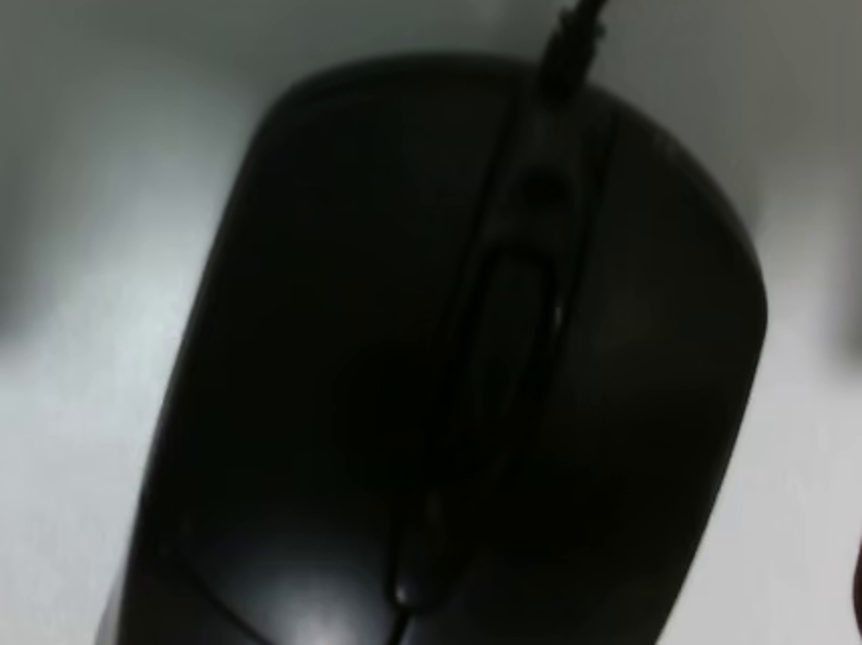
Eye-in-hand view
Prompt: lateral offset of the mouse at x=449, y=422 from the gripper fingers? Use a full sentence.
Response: To be in line with the mouse at x=449, y=422, the fingertips should slide 1.2 cm right.

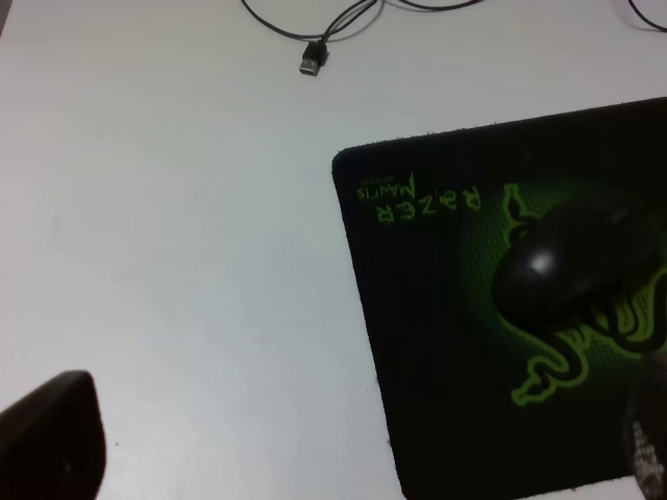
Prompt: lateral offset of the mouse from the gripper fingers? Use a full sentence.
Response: To be in line with the mouse, the fingertips should slide 14.3 cm right.

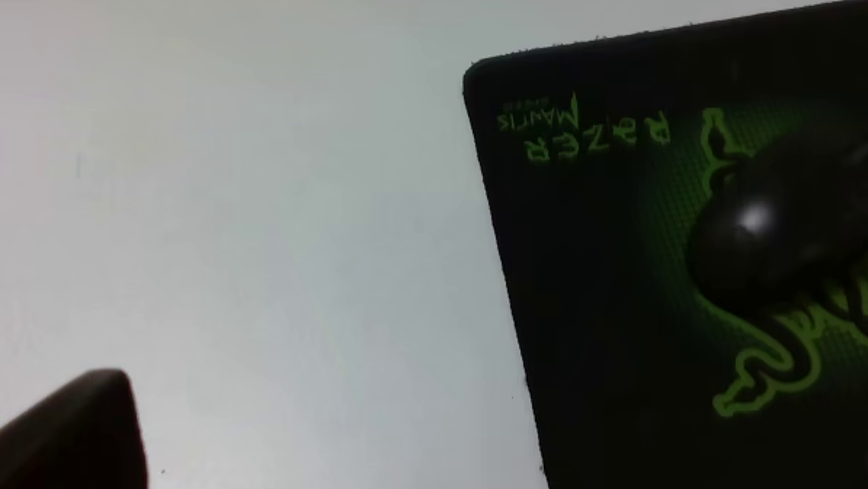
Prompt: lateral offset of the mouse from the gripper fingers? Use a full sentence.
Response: To be in line with the mouse, the fingertips should slide 14.2 cm right.

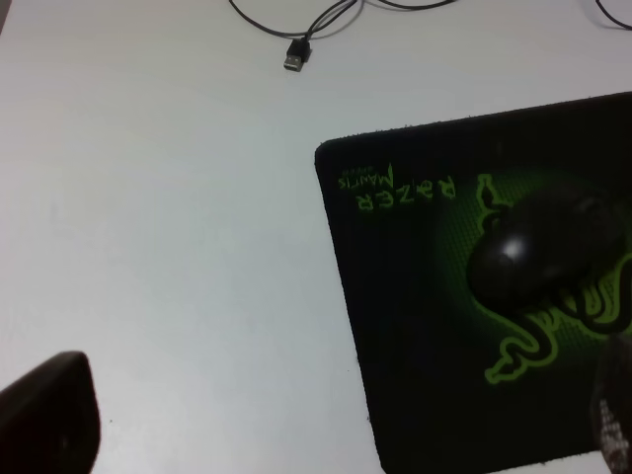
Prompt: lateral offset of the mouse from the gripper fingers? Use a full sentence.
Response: To be in line with the mouse, the fingertips should slide 14.1 cm right.

